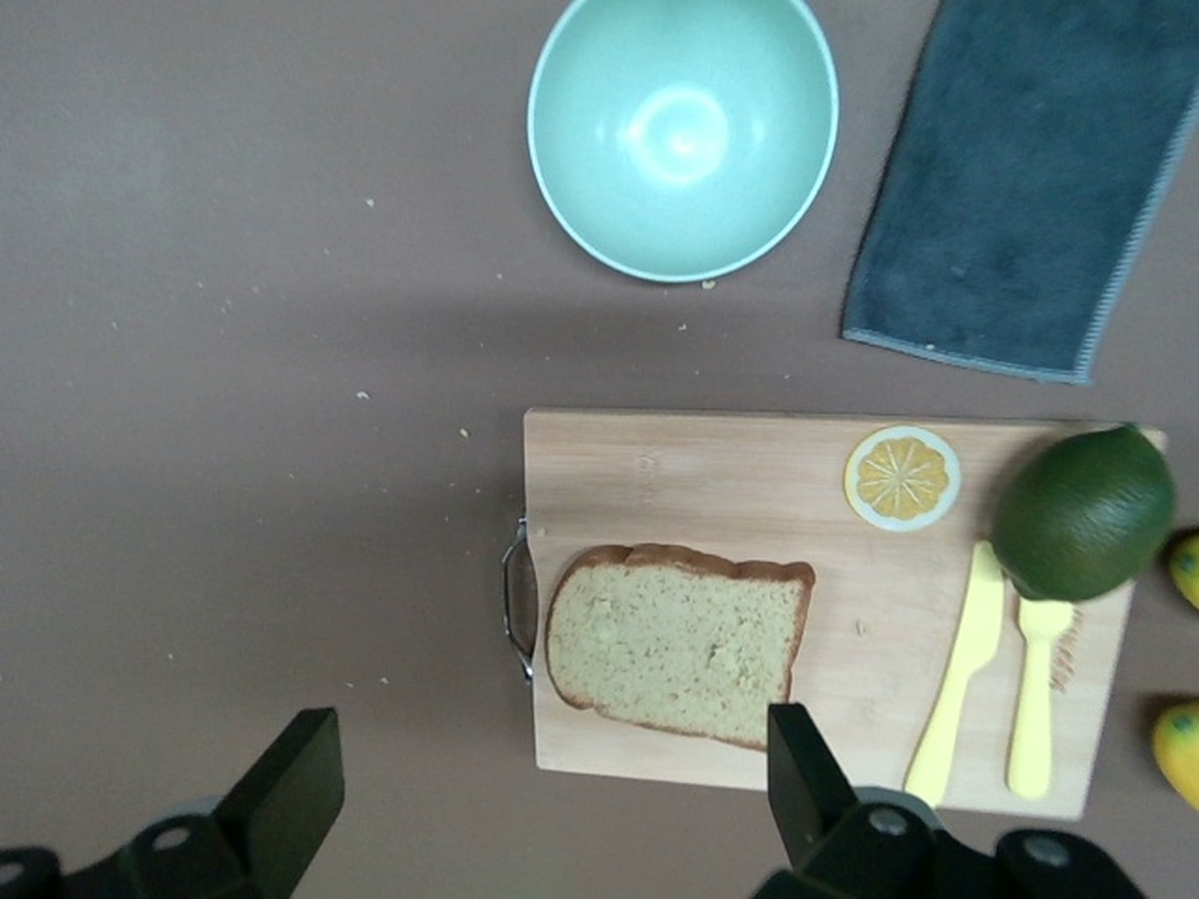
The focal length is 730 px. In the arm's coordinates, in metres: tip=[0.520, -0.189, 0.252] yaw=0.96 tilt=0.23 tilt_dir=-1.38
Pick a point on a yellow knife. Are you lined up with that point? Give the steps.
Yellow knife: pixel (956, 677)
Spot straight below the gripper: (650, 439)
Gap right in the picture ≈ 0.174 m
Gap up in the picture ≈ -0.132 m
Picture right, in the arm's axes = (cos(yaw), sin(yaw)) = (cos(0.96), sin(0.96)) = (0.574, 0.819)
Picture up, in the arm's axes = (-sin(yaw), cos(yaw)) = (-0.819, 0.574)
Move = gap right × picture right + gap up × picture up = 0.174 × (0.574, 0.819) + (-0.132) × (-0.819, 0.574) = (0.208, 0.067) m
Goal = tip + move = (0.520, -0.189) + (0.208, 0.067) = (0.728, -0.122) m
Length of the move = √(0.208² + 0.067²) = 0.219 m
Lined up (within 0.02 m)? 0.219 ≥ 0.02, so no
